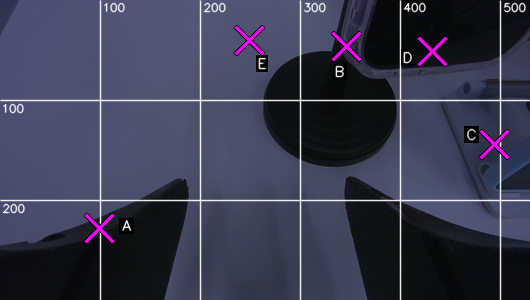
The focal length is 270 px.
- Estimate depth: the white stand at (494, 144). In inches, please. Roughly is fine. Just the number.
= 9
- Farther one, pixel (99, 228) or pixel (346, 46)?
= pixel (346, 46)
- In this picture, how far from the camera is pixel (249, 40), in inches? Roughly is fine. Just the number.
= 11
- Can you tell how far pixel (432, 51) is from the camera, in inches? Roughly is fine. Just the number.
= 6
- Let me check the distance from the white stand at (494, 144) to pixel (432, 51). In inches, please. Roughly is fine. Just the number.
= 5
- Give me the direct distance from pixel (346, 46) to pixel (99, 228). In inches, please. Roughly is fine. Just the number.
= 5
